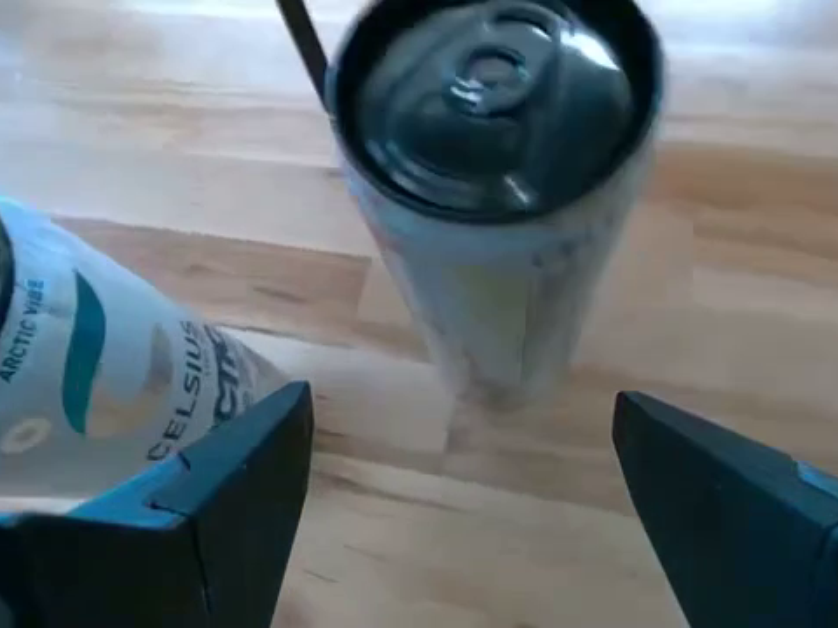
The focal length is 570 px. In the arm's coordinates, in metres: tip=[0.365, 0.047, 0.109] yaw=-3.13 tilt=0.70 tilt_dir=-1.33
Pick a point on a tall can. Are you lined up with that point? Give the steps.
Tall can: at (42, 375)
Spot straight below the gripper: (510, 454)
Error right in the image ≈ -0.073 m
Error up in the image ≈ 0.004 m
Image right, in the arm's axes = (cos(yaw), sin(yaw)) = (cos(-3.13), sin(-3.13)) = (-1.000, -0.012)
Image up, in the arm's axes = (-sin(yaw), cos(yaw)) = (0.012, -1.000)
Move = error right · image right + error up · image up = -0.073 · (-1.000, -0.012) + 0.004 · (0.012, -1.000) = (0.073, -0.003) m
Target = tip + move = (0.365, 0.047) + (0.073, -0.003) = (0.438, 0.044) m
Length of the move = √(0.073² + (-0.003)²) = 0.073 m
Lined up (within 0.02 m)? 0.073 ≥ 0.02, so no
